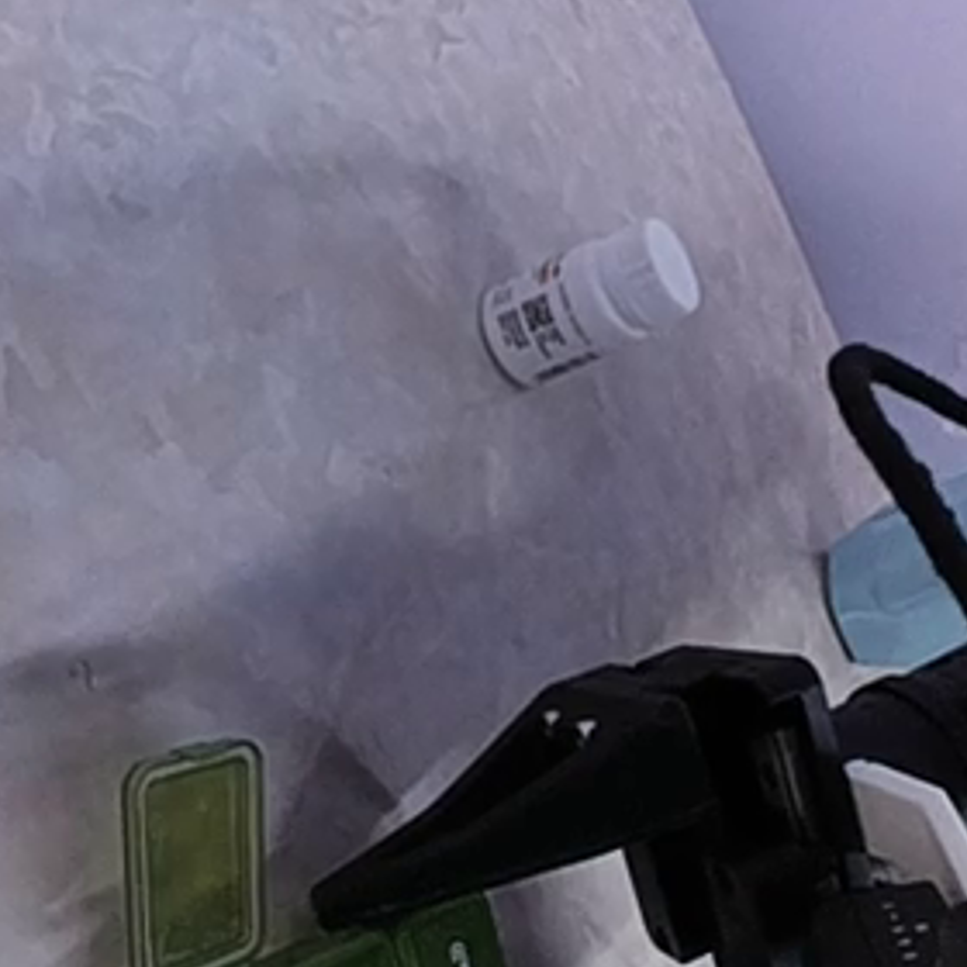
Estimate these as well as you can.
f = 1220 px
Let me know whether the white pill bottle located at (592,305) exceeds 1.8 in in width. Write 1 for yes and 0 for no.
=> 0
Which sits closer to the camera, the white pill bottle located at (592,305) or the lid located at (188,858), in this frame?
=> The lid
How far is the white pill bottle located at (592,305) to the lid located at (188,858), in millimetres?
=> 203 mm
